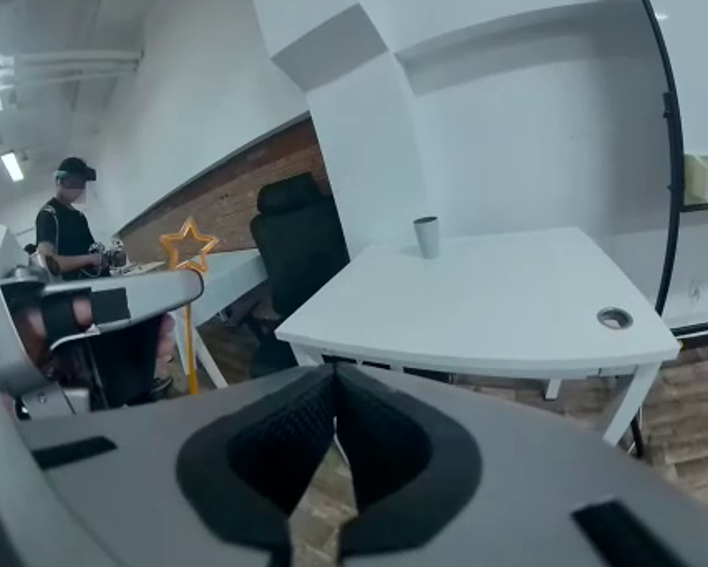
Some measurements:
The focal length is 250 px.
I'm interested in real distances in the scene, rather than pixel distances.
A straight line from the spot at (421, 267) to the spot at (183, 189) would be 2258 mm long.
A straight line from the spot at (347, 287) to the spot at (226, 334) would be 1910 mm long.
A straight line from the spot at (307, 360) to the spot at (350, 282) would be 260 mm long.
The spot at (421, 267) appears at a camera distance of 743 mm.
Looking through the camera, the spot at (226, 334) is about 2180 mm away.
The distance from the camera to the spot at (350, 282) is 766 mm.
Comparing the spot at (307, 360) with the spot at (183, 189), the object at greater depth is the spot at (183, 189).
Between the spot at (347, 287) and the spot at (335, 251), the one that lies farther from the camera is the spot at (335, 251).
